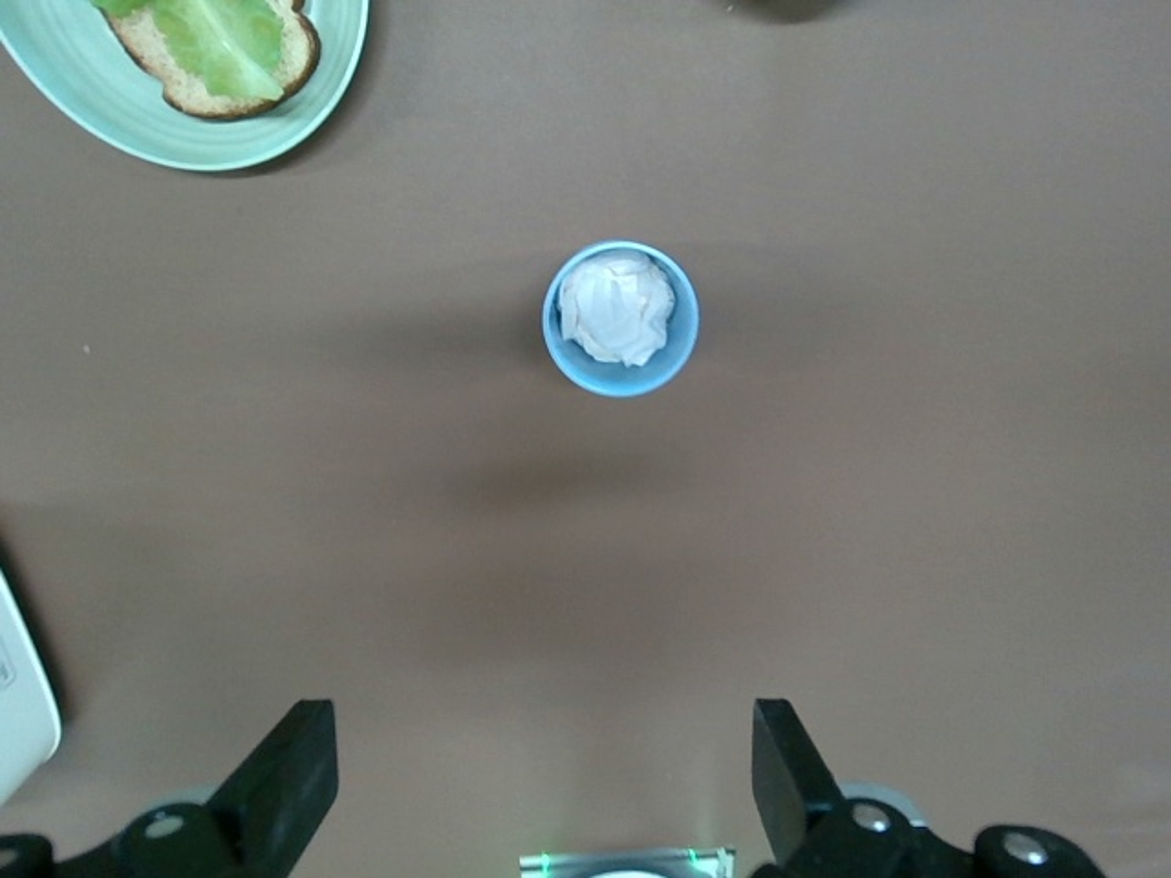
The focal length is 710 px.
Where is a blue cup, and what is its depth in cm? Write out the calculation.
Location: (608, 379)
Opposite edges: (565, 264), (675, 374)
Size in the image = sqrt((675 - 565)**2 + (374 - 264)**2) = 156 px
Physical size ~ 8.9 cm
Distance = focal length * physical size / size in the image = 710 * 8.9 / 156 = 40.5 cm
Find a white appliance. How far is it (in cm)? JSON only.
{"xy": [30, 717], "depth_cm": 50.6}
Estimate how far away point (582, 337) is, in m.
0.414
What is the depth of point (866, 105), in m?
0.421
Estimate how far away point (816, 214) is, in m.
0.443
